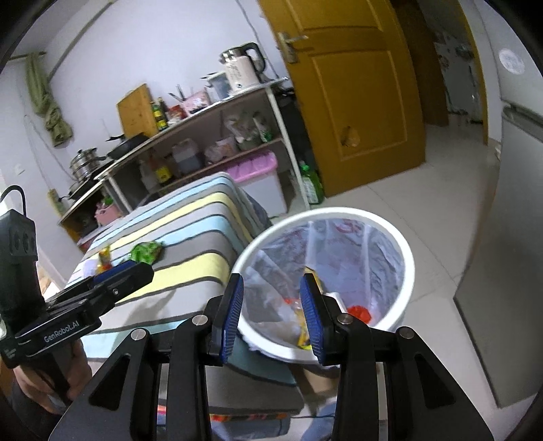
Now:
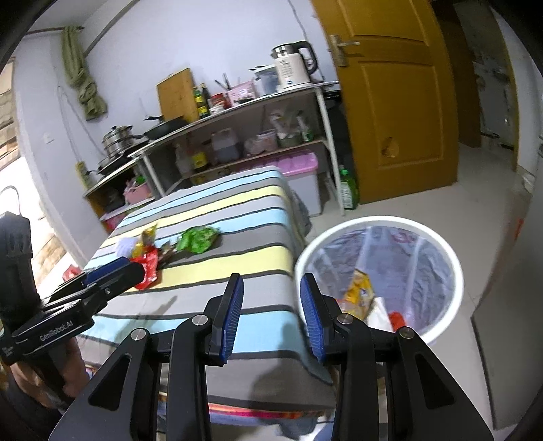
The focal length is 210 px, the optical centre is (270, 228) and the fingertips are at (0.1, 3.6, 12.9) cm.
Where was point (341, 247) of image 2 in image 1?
[284, 245]
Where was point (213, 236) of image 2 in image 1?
[156, 250]
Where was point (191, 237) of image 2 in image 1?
[138, 253]
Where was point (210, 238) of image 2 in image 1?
[152, 252]
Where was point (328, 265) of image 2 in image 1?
[272, 266]
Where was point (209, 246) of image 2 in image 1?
[154, 260]
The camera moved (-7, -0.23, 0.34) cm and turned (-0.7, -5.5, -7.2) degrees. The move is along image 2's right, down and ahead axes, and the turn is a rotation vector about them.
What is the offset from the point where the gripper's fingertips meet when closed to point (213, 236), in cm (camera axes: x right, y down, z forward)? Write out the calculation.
Same point in image 1: (156, 250)
Lens distortion: too large to triangulate
Estimated depth ≈ 32.1 cm
Right of the camera ≈ -9.0 cm
Down from the camera ≈ 1.3 cm
Offset = (right, down, depth) - fingertips = (-9.0, 1.3, 32.1) - (0.1, 3.6, 12.9) = (-9.1, -2.3, 19.2) cm
Between the fingers? no
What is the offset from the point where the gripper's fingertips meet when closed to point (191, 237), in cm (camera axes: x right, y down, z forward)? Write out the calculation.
Same point in image 1: (138, 253)
Lens distortion: too large to triangulate
Estimated depth ≈ 32.0 cm
Right of the camera ≈ -12.6 cm
Down from the camera ≈ 1.6 cm
Offset = (right, down, depth) - fingertips = (-12.6, 1.6, 32.0) - (0.1, 3.6, 12.9) = (-12.7, -2.0, 19.1) cm
Between the fingers? no
